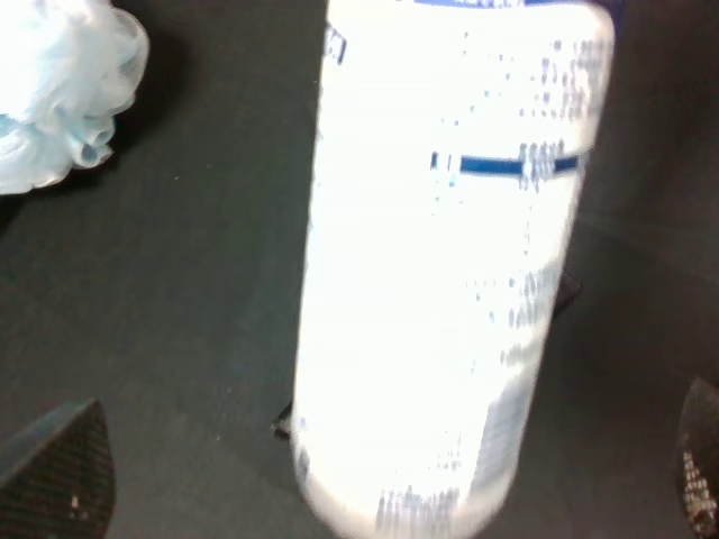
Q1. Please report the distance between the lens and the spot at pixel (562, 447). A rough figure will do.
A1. In this image, the depth of the spot at pixel (562, 447) is roughly 36 cm.

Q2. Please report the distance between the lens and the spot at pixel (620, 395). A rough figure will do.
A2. In this image, the depth of the spot at pixel (620, 395) is roughly 36 cm.

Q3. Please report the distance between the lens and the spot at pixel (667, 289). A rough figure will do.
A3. In this image, the depth of the spot at pixel (667, 289) is roughly 38 cm.

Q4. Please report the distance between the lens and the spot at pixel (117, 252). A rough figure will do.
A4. In this image, the depth of the spot at pixel (117, 252) is roughly 41 cm.

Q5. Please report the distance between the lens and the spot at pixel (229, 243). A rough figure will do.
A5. In this image, the depth of the spot at pixel (229, 243) is roughly 41 cm.

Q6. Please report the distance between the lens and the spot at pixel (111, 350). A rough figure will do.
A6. In this image, the depth of the spot at pixel (111, 350) is roughly 39 cm.

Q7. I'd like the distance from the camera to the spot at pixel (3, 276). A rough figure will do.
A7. The spot at pixel (3, 276) is at a depth of 41 cm.

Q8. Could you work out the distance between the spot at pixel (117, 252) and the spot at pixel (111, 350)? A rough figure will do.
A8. The vector from the spot at pixel (117, 252) to the spot at pixel (111, 350) has a length of 6 cm.

